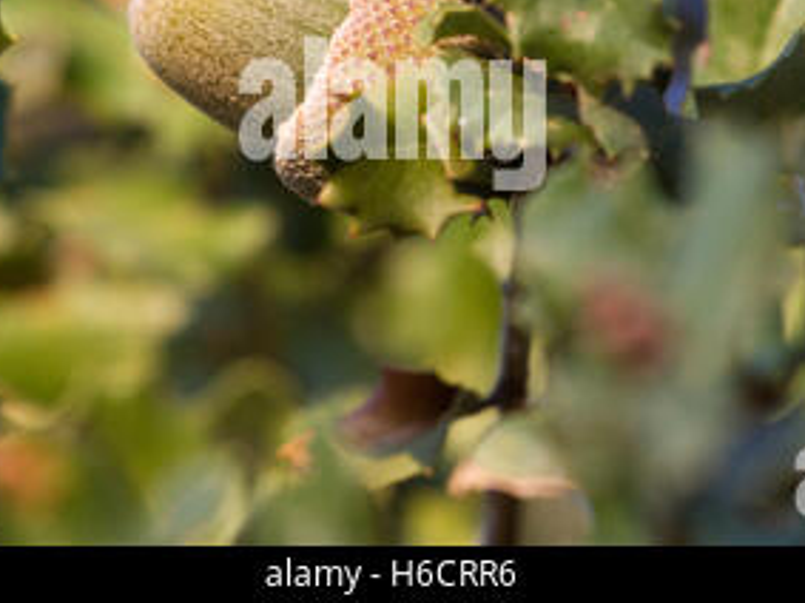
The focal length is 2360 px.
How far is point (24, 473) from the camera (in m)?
0.187
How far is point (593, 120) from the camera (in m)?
0.161
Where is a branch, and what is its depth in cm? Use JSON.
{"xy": [507, 402], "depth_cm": 17.3}
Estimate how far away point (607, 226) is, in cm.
12.7
